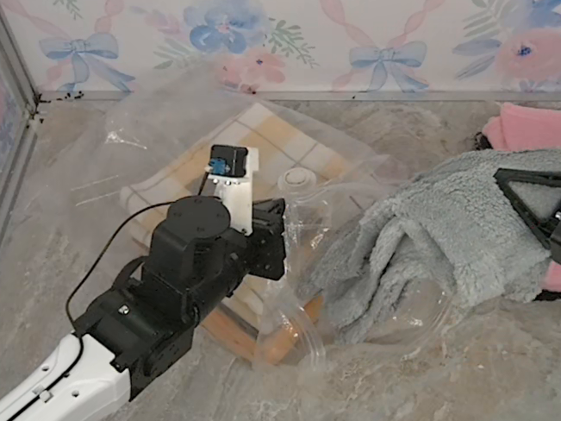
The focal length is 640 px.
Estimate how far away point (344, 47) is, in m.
1.192
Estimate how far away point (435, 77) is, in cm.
125.9
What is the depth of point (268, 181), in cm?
96.1
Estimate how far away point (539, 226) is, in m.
0.522
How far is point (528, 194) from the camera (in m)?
0.543
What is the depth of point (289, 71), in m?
1.232
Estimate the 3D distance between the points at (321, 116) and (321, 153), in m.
0.220
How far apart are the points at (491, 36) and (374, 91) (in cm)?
24.2
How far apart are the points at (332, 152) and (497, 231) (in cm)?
48.9
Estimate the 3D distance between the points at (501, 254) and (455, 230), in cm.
4.4
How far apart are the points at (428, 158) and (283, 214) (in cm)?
46.9
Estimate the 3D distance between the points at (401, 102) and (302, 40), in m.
0.226
